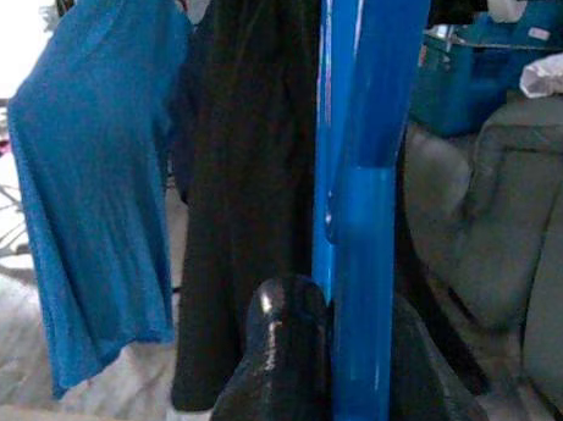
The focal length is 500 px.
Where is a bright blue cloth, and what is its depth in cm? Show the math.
Pixel: (89, 120)
Endpoints: (20, 188), (163, 196)
Span in pixels = √((163 − 20)² + (196 − 188)²) = 143 px
Real span ≈ 18.8 cm
Distance = focal length × real span / span in pixels = 500 × 18.8 / 143 = 65.7 cm
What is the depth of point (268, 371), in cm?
6.5
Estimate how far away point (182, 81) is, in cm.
69.3
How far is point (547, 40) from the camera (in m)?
0.956
